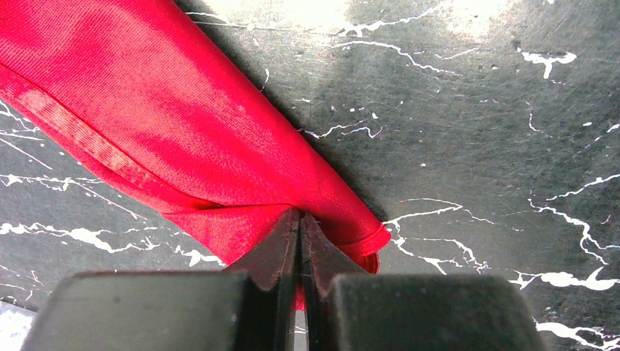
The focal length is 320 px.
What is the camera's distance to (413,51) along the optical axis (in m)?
0.114

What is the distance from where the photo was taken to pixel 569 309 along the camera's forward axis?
0.152 meters

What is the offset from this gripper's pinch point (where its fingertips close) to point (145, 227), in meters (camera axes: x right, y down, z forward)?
(-0.088, 0.010, 0.030)

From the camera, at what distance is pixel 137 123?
0.439 ft

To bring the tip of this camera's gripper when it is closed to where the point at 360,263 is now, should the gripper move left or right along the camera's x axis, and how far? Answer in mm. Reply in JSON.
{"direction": "right", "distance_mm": 28}

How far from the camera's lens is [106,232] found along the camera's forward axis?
0.617 feet

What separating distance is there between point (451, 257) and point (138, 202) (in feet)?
0.539

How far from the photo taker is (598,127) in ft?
0.373

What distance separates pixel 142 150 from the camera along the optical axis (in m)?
0.139

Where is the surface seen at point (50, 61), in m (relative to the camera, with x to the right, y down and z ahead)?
(-0.101, -0.047, 0.124)

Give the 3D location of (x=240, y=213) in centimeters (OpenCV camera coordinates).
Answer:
(-2.8, 1.6, 14.2)

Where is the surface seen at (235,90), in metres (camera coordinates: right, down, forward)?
(-0.026, -0.033, 0.120)

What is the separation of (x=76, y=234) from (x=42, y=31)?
125 mm

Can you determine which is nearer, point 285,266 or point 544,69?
point 285,266

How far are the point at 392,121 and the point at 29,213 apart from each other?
0.221 metres

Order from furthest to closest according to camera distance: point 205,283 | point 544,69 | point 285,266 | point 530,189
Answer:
point 530,189
point 544,69
point 285,266
point 205,283

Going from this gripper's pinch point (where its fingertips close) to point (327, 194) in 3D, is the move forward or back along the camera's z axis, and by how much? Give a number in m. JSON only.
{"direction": "back", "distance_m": 0.018}

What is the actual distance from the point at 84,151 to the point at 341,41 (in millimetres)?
122

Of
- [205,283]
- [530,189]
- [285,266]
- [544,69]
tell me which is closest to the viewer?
[205,283]

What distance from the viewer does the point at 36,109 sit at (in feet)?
0.438

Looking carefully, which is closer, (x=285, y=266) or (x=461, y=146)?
(x=285, y=266)

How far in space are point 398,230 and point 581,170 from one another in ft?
0.246

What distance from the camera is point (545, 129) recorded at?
0.117 m

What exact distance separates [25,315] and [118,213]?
0.156m

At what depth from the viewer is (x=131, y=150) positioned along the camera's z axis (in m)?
0.140

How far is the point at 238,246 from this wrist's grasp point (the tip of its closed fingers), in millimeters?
32
